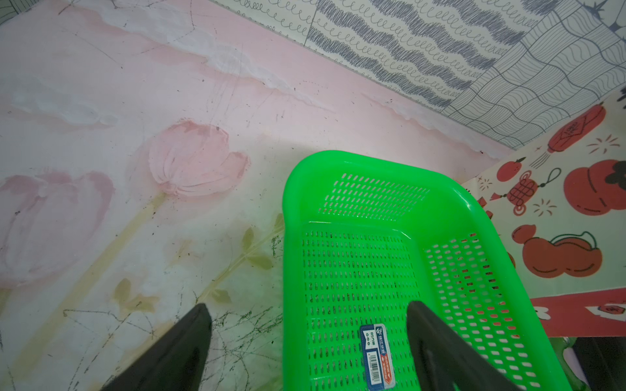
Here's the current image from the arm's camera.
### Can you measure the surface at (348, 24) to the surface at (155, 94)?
Just about 15.6 inches.

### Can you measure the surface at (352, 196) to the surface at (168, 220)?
Just about 8.0 inches.

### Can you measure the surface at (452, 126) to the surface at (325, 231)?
Just about 19.8 inches.

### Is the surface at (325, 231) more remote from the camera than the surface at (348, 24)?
no

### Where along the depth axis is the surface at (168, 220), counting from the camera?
The camera is 9.0 inches from the surface at (168, 220).

